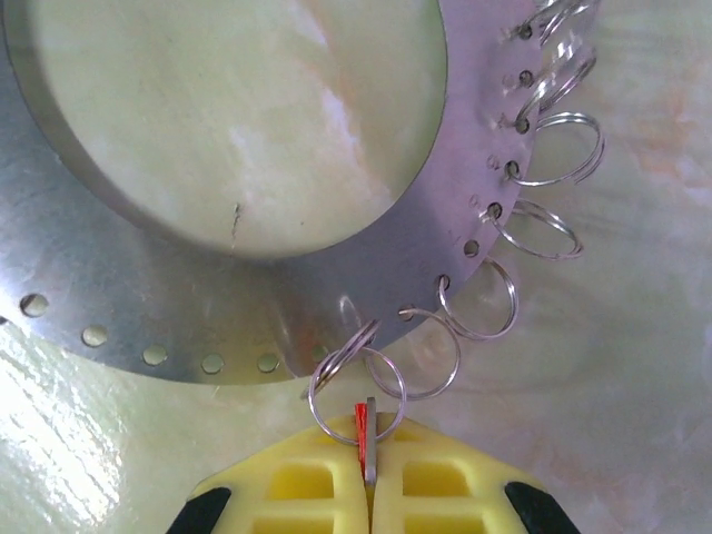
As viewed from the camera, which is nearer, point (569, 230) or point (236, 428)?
point (236, 428)

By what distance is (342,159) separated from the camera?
10.0cm

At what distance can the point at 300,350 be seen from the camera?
10.2cm

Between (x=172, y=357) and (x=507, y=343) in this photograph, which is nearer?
(x=172, y=357)

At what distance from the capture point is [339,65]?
9.7cm

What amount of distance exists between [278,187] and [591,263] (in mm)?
92

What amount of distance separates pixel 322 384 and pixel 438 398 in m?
0.033

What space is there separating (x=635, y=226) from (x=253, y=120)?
11.4cm

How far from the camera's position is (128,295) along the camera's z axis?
8.9 centimetres

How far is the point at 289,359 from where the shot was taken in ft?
0.331

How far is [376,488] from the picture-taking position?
0.207 ft

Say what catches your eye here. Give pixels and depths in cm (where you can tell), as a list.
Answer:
- red-tagged key [361, 427]: 8.1 cm
- keyring [317, 386]

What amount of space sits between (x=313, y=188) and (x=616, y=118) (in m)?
0.091

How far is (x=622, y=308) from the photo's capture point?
13.1 cm

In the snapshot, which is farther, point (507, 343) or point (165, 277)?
point (507, 343)

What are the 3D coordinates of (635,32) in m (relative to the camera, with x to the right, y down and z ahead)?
(0.078, -0.066, 0.121)

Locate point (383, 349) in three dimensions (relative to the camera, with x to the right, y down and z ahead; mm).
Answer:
(6, 21, 108)

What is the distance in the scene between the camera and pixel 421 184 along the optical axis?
0.106 meters
